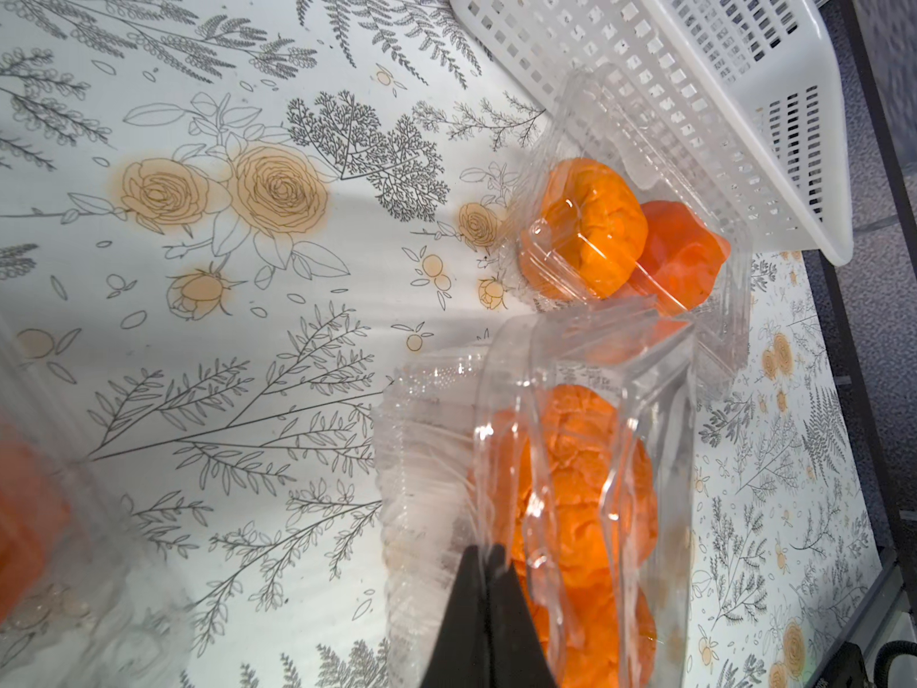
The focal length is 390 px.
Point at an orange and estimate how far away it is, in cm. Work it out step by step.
Pixel: (591, 211)
Endpoints: (539, 213), (636, 260)
Apparent size = sqrt((636 - 539)^2 + (260 - 213)^2) = 108 px
Physical size: about 5.8 cm
Depth = focal length * physical size / apparent size = 390 * 5.8 / 108 = 20.9 cm
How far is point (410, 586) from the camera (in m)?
0.172
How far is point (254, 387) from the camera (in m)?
0.155
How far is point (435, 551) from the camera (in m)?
0.179
